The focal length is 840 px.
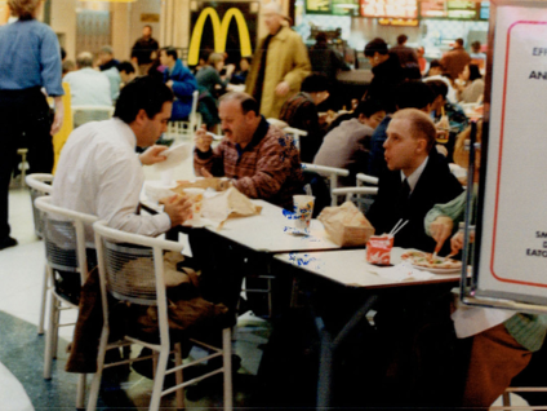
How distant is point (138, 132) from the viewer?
3.25m

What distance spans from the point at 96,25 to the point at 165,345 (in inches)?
528

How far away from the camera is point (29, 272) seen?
5.15 metres

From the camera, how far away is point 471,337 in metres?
2.90

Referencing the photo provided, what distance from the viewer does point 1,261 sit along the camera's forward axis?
17.5 ft

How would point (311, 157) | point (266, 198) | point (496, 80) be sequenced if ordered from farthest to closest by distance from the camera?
point (311, 157), point (266, 198), point (496, 80)

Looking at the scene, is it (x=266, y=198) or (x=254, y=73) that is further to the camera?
(x=254, y=73)

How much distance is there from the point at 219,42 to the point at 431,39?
465cm

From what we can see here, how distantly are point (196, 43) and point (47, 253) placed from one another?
471 inches

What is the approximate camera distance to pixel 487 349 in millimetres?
2883

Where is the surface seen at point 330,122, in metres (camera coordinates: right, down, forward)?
(0.45, -0.66, 6.68)

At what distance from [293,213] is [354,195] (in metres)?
0.76

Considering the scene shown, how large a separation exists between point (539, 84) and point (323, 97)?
4914 millimetres

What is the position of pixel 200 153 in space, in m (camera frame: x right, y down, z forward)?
(-0.40, -0.29, 4.59)

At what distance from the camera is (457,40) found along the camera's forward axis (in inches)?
425

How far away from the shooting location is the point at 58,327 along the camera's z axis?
3.81 m

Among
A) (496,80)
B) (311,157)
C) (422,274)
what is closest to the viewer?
(496,80)

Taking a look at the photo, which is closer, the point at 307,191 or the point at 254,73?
the point at 307,191

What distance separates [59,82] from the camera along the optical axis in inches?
220

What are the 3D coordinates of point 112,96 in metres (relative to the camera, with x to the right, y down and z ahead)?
(-1.99, -1.35, 10.32)

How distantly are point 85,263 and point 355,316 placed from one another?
3.45 ft

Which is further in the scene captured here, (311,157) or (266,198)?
(311,157)

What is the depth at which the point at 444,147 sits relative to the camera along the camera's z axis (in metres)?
5.66
